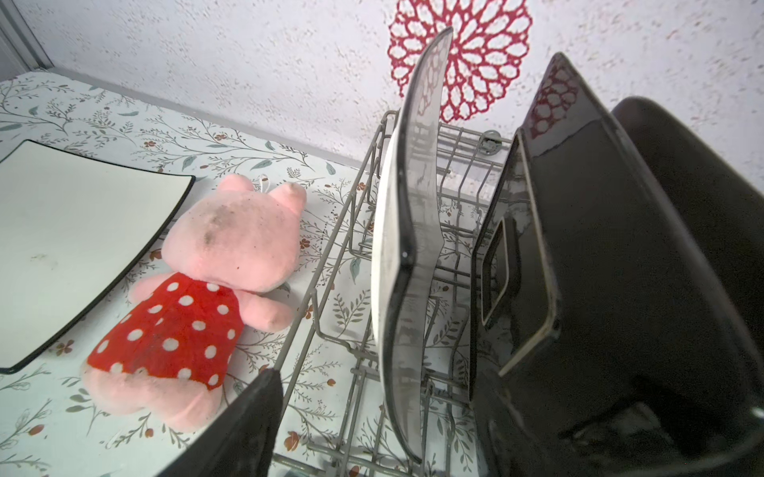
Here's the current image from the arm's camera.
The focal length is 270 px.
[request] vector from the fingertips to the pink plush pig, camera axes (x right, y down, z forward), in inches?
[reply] (-5.4, 1.1, 2.9)
